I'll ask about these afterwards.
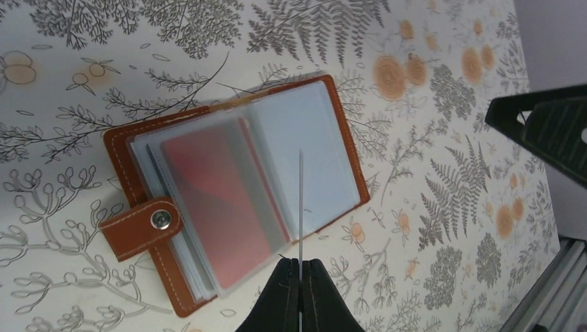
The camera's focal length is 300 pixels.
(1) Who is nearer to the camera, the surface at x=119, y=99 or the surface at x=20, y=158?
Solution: surface at x=20, y=158
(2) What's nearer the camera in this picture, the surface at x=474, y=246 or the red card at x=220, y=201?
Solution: red card at x=220, y=201
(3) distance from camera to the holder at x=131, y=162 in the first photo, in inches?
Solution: 5.8
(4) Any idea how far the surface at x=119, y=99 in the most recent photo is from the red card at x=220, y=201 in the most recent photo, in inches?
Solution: 3.0
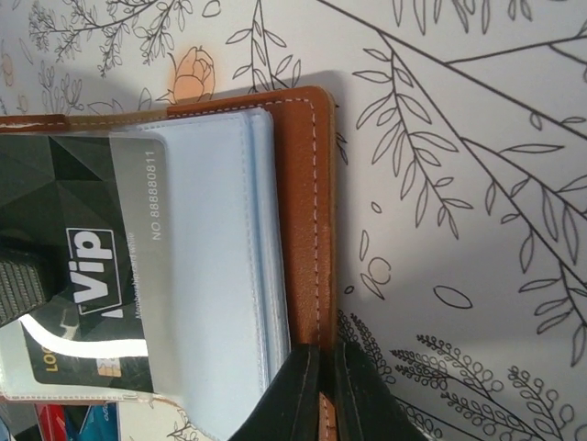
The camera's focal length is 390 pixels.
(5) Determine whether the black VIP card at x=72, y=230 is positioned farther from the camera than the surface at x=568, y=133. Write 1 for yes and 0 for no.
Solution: 1
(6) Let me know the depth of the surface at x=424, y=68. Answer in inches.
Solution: 2.8
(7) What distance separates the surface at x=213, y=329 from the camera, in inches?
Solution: 4.4
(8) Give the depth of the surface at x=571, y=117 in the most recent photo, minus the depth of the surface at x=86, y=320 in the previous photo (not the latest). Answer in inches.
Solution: -3.5
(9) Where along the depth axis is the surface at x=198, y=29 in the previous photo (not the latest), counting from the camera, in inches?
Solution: 7.2
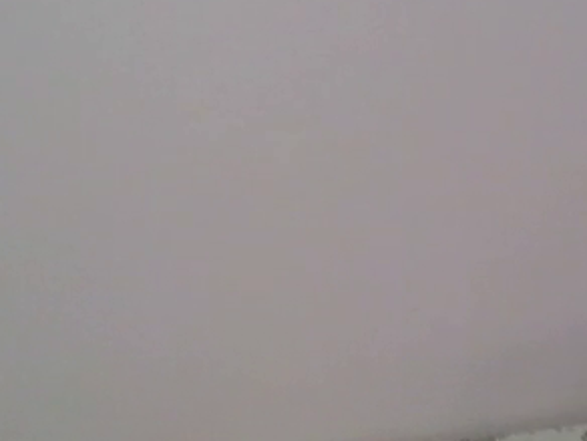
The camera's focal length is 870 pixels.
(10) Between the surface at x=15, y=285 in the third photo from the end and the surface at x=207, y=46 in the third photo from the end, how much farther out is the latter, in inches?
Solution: 2.0
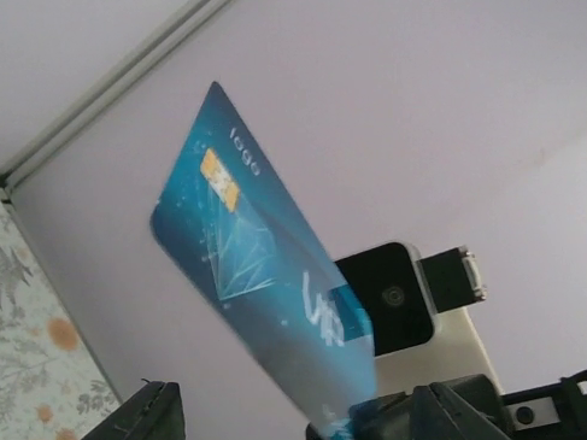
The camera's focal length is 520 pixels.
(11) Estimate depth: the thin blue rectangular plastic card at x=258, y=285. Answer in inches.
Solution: 3.8
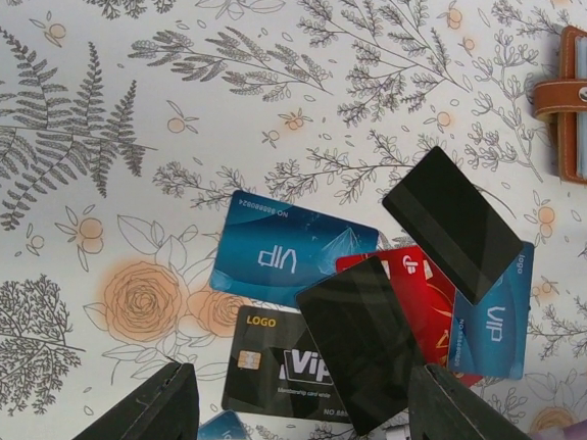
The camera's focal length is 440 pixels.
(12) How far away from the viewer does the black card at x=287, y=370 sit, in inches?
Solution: 9.1
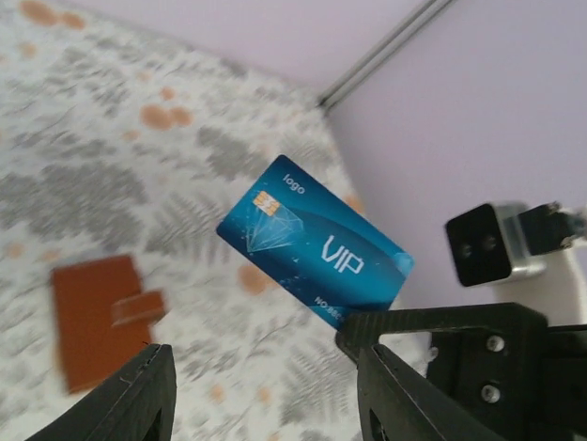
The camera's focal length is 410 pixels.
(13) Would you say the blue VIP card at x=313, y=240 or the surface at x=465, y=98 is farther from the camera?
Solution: surface at x=465, y=98
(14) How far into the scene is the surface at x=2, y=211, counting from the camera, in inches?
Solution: 13.2
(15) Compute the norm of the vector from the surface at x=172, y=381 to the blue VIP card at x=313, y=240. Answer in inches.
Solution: 4.2
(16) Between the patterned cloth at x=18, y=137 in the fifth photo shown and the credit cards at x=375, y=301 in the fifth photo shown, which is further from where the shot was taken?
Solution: credit cards
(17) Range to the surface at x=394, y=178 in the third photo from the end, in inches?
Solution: 25.7
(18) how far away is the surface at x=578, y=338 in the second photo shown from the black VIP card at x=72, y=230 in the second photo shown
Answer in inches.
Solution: 5.3
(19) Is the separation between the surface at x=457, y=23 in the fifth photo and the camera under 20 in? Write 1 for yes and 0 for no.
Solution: 1
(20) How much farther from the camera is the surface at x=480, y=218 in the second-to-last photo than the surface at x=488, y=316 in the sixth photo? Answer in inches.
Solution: 3.4
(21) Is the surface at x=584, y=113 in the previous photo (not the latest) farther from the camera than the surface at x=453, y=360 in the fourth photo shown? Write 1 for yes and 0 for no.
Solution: 1
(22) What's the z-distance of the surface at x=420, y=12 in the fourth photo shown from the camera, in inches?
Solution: 25.6
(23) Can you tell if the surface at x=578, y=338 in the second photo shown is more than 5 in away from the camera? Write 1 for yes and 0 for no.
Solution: 0
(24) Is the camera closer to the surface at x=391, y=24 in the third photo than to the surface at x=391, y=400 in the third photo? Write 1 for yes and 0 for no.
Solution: 1
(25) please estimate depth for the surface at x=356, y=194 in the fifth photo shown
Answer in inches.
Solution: 9.9
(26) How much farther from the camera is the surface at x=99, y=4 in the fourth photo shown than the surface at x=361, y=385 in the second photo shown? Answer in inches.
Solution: 21.0
